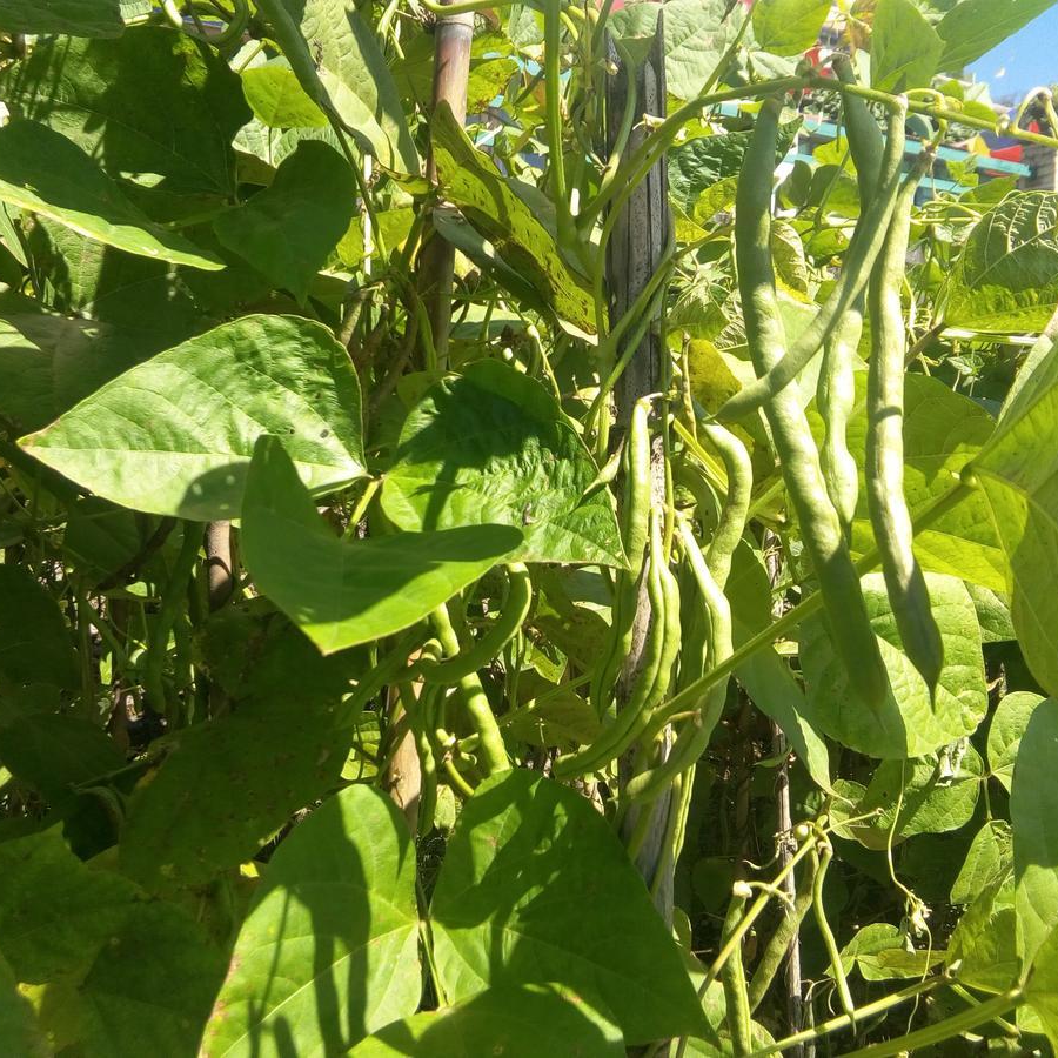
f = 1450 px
Depth estimate for the large green leaf at (213, 417), please. Measure in centimeters. Reply in plain English. Estimated at 44.5 centimetres.
How much farther off is the spot at (144, 87) than the green bean pod at (798, 426) in centimeters? Reply in plain English. 13.4 centimetres, approximately.
How much farther than the spot at (241, 348) is the spot at (111, 270) from the camera in centimeters? Reply in plain English. About 10.5 centimetres.
What is the depth value of the plant stem at (808, 605) in centimeters? Reply in plain English. 43.7 centimetres, roughly.
Depth to the spot at (879, 155), please. Measure in centimeters. Reply in plain English. About 40.8 centimetres.
Using depth, how far is the plant stem at (808, 605) from the large green leaf at (213, 417) in centimeters? Reply in plain English. Around 19.0 centimetres.
